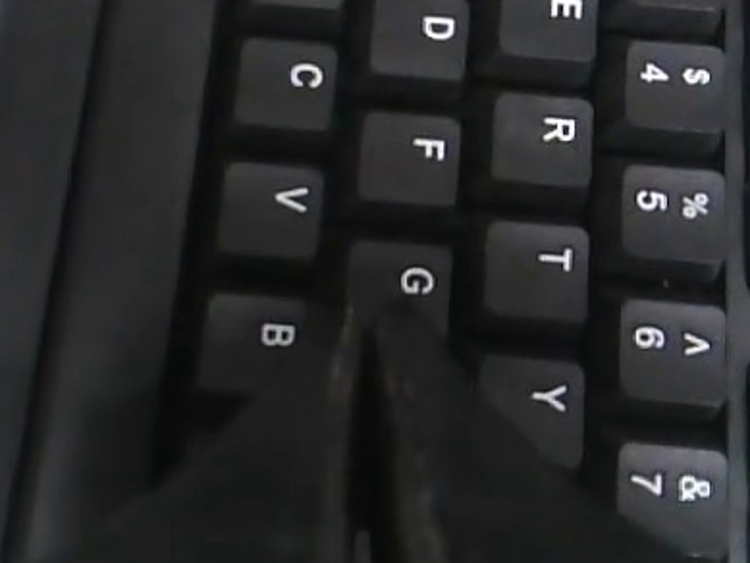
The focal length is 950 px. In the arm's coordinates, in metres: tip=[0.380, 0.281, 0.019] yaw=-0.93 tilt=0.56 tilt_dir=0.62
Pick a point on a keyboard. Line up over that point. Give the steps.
Keyboard: pixel (506, 27)
Where the gripper would land: (362, 415)
Error right in the image ≈ 0.020 m
Error up in the image ≈ 0.056 m
Image right, in the arm's axes = (cos(yaw), sin(yaw)) = (cos(-0.93), sin(-0.93)) = (0.598, -0.802)
Image up, in the arm's axes = (-sin(yaw), cos(yaw)) = (0.802, 0.598)
Move = error right * image right + error up * image up = 0.020 * (0.598, -0.802) + 0.056 * (0.802, 0.598) = (0.057, 0.017) m
New position = tip + move = (0.380, 0.281) + (0.057, 0.017) = (0.437, 0.298) m
Length of the move = sqrt(0.057^2 + 0.017^2) = 0.059 m
Lined up to begin with (within 0.02 m)? 0.059 >= 0.02, so no
